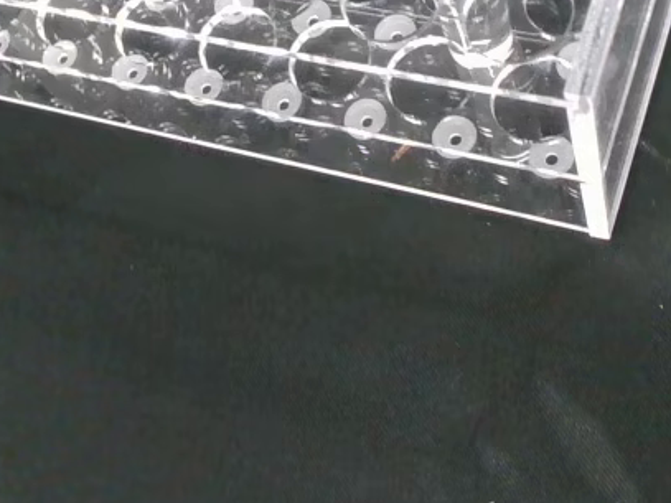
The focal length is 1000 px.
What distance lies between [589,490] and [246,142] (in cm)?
12.0

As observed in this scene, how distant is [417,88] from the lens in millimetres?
249

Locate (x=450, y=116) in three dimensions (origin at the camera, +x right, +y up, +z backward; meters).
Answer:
(0.028, 0.033, -0.245)

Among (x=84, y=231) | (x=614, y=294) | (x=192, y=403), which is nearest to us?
(x=614, y=294)

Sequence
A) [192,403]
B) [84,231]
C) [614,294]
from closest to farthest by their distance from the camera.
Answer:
[614,294] → [192,403] → [84,231]

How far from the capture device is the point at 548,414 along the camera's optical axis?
8.76 inches

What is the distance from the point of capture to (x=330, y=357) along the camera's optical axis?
0.789ft

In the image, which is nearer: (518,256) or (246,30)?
(518,256)

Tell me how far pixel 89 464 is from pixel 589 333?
12.4 centimetres

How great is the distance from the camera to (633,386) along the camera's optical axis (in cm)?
21.9

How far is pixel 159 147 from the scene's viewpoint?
0.272 metres

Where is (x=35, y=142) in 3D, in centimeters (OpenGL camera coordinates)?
(-8.5, 3.1, -28.4)

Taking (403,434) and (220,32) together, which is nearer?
(403,434)

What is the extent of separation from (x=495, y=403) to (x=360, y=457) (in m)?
0.033

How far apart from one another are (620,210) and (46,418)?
0.149 m

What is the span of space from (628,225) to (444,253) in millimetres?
43

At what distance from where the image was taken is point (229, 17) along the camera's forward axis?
256 mm

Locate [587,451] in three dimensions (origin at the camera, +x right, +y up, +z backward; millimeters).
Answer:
(54, -43, -218)

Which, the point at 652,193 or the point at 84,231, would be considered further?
the point at 84,231

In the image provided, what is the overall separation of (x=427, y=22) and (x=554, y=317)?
7.9cm

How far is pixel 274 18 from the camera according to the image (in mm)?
257

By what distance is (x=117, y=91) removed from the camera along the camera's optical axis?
28.0 centimetres

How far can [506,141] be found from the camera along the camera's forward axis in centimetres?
24.0
